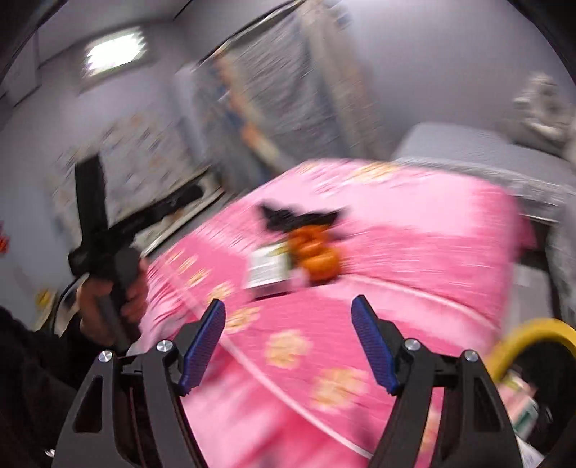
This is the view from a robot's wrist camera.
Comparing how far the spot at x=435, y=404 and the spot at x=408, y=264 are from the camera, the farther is the spot at x=408, y=264.
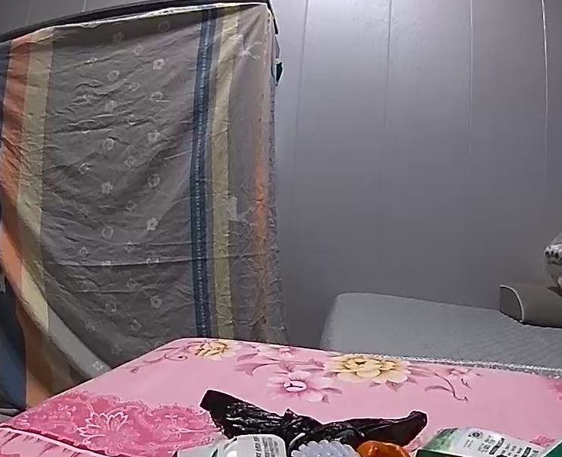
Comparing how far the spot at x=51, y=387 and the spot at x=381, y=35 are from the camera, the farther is the spot at x=381, y=35.
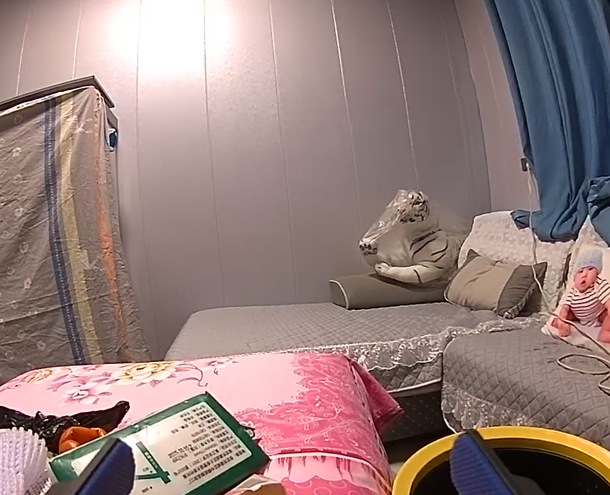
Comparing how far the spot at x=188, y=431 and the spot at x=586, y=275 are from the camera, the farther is the spot at x=586, y=275.
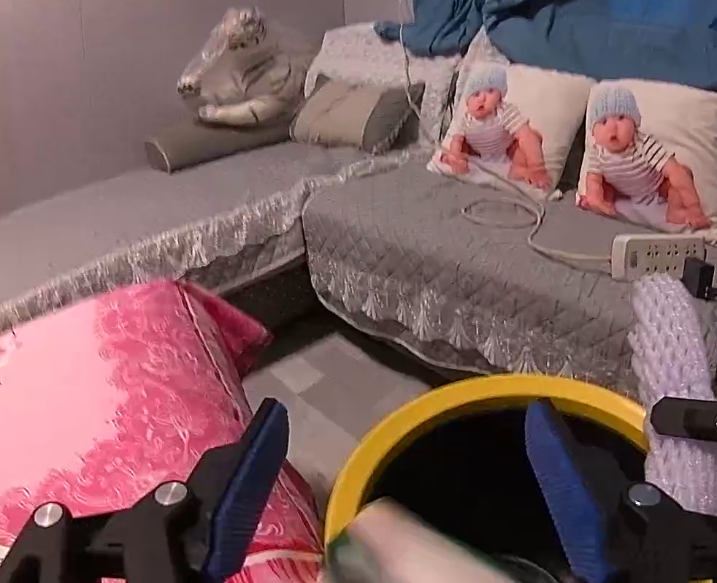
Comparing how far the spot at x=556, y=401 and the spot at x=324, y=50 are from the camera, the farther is the spot at x=324, y=50.
